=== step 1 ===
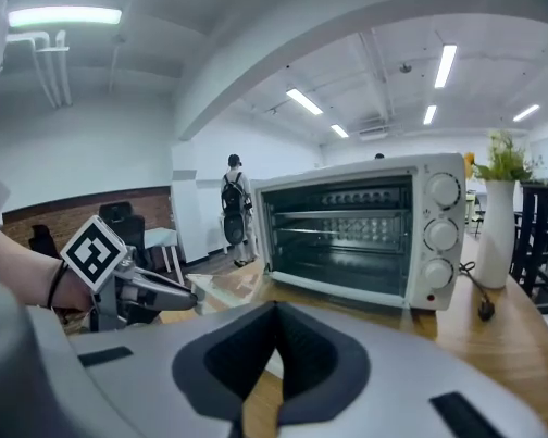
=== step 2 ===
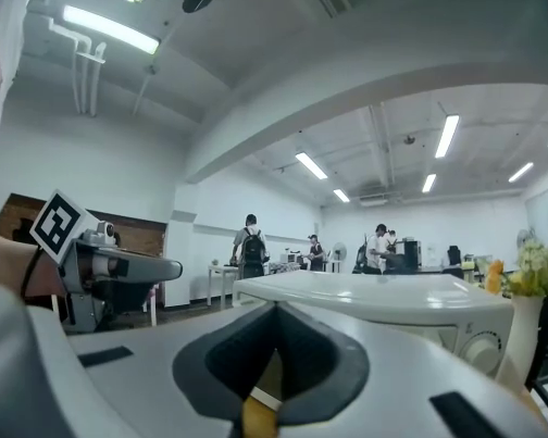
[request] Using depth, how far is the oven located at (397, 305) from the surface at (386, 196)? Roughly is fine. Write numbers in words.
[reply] Five hundred ninety-one centimetres.
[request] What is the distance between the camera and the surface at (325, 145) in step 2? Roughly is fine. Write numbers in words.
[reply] Three hundred thirty-seven centimetres.
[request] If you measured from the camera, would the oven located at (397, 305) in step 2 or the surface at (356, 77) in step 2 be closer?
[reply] The oven located at (397, 305) in step 2.
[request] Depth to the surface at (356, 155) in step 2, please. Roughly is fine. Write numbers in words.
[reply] Three hundred sixty-four centimetres.
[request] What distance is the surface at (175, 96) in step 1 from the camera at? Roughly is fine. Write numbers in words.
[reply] Two hundred fifteen centimetres.
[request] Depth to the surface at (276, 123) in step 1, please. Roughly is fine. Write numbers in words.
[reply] Four hundred eleven centimetres.
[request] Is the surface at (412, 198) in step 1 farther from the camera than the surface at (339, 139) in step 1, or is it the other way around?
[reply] The surface at (339, 139) in step 1.
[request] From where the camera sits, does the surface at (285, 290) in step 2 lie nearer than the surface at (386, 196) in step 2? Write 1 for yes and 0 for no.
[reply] 1
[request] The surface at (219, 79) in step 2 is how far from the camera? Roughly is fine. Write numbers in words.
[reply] One hundred seventy-six centimetres.
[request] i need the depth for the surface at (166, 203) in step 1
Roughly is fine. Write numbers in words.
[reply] Two hundred fifty-two centimetres.
